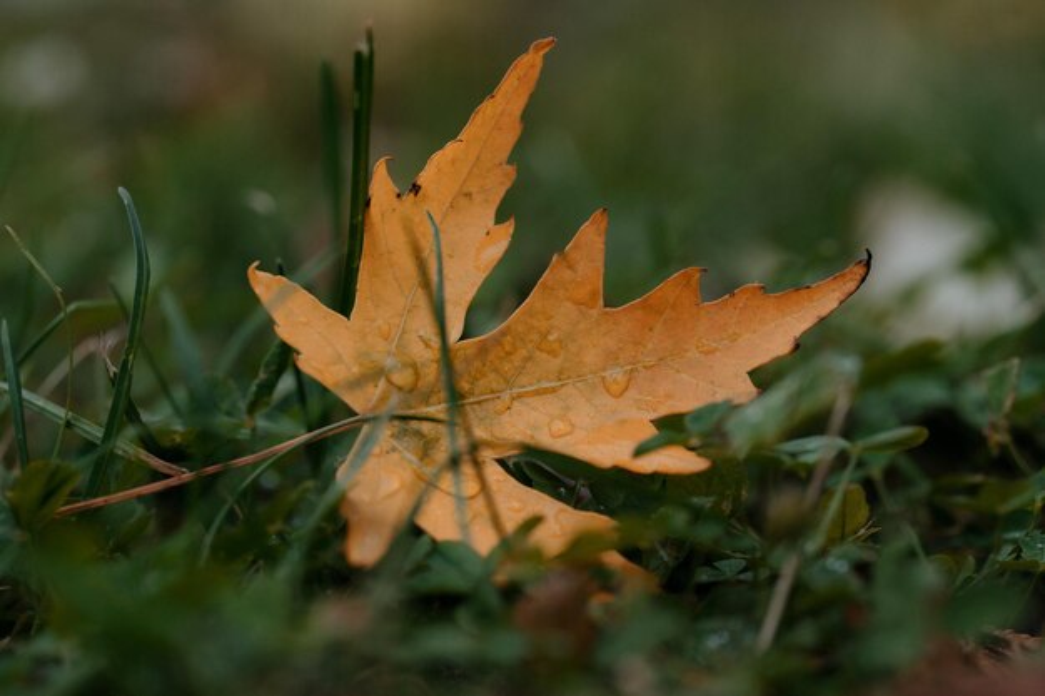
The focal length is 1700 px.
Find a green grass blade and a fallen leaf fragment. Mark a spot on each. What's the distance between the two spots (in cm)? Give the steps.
Green grass blade: at (449, 381), depth ≈ 23.1 cm
Fallen leaf fragment: at (519, 361), depth ≈ 25.2 cm
Gap across the image ≈ 1.0 cm
Depth gap = 25.2 − 23.1 = 2.1 cm
Straight-line distance = √(gap across the image² + depth gap²) = √(1.0² + 2.1²) = 2.3 cm
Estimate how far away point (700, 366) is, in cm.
24.5
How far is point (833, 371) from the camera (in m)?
0.242
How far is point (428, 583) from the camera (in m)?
0.229
